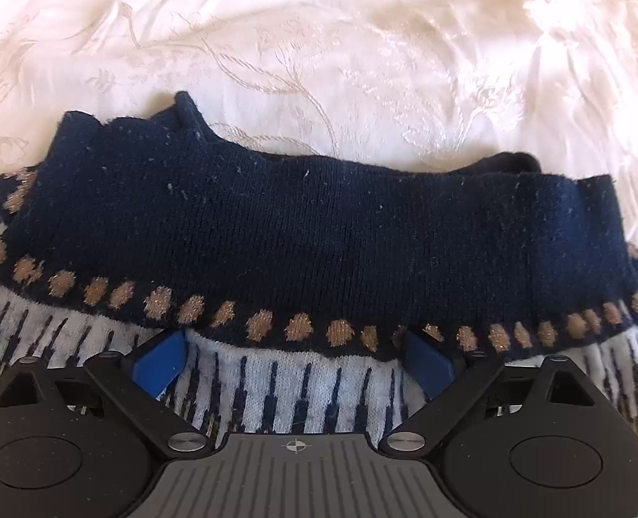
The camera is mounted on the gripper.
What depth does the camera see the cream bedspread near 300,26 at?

approx. 19 centimeters

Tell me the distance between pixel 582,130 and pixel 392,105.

approx. 14 centimeters

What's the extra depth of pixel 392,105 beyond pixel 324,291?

approx. 4 centimeters

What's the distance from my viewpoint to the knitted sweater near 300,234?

approx. 14 centimeters

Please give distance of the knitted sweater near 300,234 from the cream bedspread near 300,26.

approx. 13 centimeters

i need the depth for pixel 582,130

approx. 19 centimeters

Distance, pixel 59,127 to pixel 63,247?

approx. 5 centimeters

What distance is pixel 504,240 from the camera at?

approx. 15 centimeters

